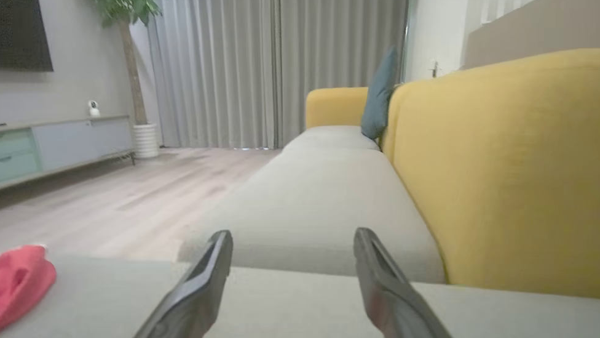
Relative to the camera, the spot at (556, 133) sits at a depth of 0.43 m.
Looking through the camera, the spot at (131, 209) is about 1.78 m away.
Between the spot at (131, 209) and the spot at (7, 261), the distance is 1.57 m.
